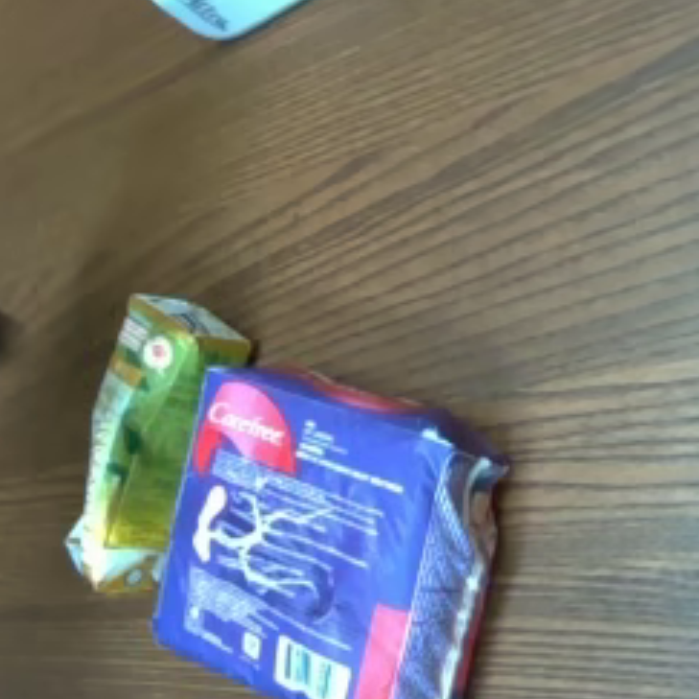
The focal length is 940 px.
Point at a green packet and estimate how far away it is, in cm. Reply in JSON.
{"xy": [176, 337], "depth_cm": 42.7}
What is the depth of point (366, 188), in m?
0.430
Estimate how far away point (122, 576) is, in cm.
45.3
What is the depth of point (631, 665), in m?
0.328
